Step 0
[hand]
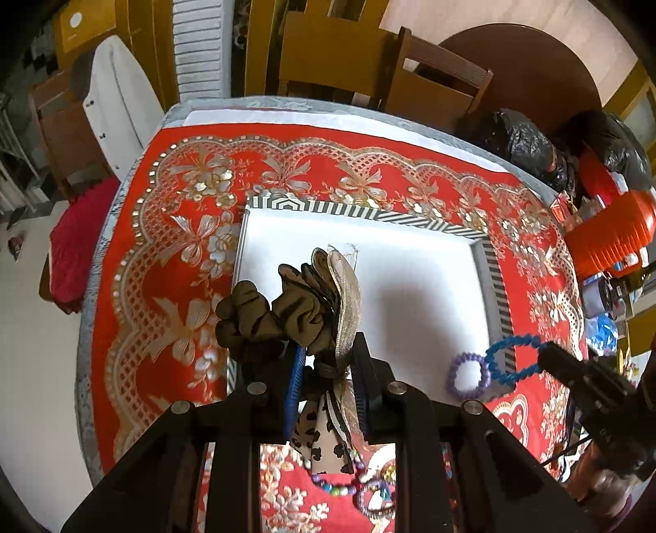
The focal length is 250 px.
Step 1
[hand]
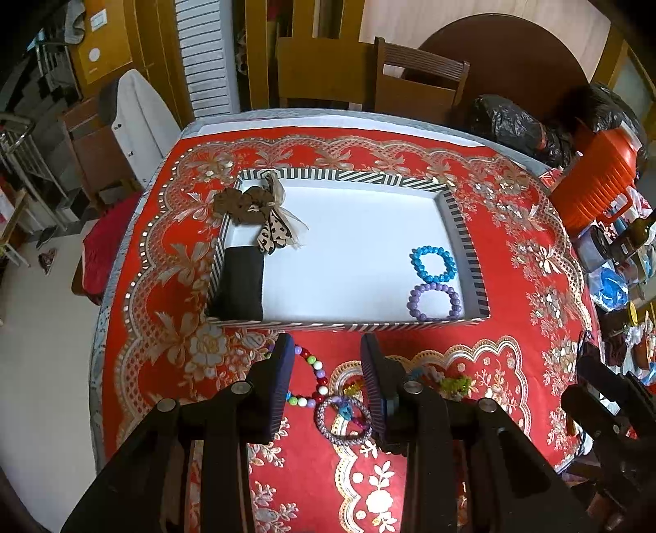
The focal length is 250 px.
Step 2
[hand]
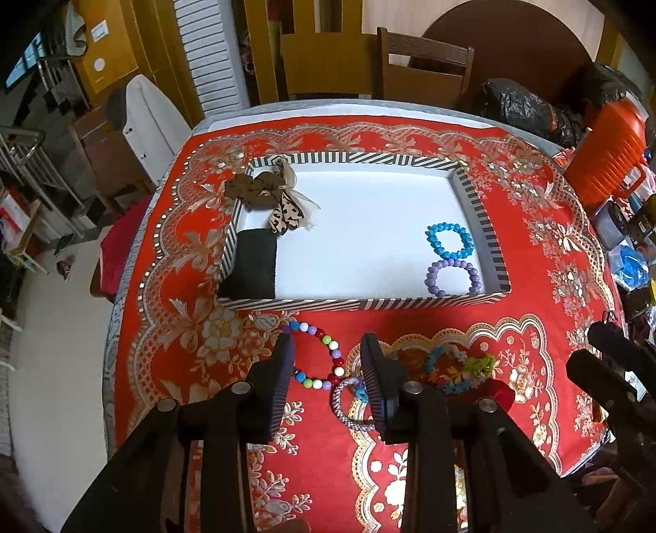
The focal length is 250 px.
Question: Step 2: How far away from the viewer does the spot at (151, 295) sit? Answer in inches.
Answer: 11.0

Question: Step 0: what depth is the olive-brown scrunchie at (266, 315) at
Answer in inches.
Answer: 4.5

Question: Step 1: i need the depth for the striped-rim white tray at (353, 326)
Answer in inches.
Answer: 9.8

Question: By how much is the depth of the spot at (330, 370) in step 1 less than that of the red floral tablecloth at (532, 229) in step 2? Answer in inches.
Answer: 2.7

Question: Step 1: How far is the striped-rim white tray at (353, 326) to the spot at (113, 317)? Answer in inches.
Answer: 12.8

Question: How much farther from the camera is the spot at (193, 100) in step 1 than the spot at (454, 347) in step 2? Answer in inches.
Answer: 21.7

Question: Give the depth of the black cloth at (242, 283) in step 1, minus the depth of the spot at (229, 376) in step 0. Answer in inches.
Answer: 2.9

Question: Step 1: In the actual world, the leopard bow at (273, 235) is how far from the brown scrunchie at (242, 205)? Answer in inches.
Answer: 2.5

